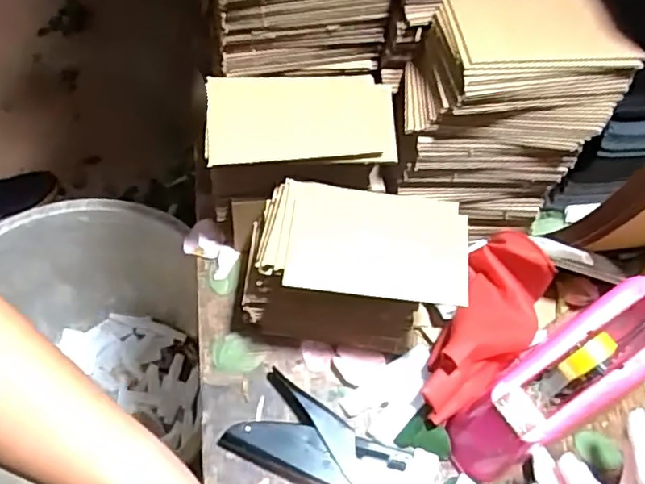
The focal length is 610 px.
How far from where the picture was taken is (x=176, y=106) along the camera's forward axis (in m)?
1.625

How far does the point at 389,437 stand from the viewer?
1.724ft

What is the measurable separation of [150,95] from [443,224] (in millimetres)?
1409

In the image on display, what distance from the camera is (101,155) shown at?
1.692m

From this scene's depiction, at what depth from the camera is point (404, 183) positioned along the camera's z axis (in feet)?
1.786

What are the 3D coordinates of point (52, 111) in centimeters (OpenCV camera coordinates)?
(-80.3, -38.8, 182.5)

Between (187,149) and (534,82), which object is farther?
(187,149)

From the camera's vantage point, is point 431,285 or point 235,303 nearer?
point 431,285

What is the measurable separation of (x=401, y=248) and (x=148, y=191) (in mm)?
1201

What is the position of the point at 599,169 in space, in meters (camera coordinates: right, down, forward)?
(0.265, -0.069, 0.586)

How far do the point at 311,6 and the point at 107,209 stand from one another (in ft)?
2.449

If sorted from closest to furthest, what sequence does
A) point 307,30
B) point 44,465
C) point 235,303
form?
point 44,465, point 307,30, point 235,303

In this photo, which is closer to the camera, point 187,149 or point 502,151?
point 502,151

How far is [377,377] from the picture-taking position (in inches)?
21.80

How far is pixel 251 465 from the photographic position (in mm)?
512

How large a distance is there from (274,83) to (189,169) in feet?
3.326

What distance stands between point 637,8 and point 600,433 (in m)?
0.366

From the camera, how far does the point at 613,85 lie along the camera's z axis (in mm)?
474

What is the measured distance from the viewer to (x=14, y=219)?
1.107 meters

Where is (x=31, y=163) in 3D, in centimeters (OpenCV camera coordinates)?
(-85.2, -23.0, 179.2)

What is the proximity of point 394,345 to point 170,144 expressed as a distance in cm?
119.8

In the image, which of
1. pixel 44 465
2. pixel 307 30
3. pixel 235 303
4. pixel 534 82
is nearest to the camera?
pixel 44 465

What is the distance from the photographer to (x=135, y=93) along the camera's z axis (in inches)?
69.75
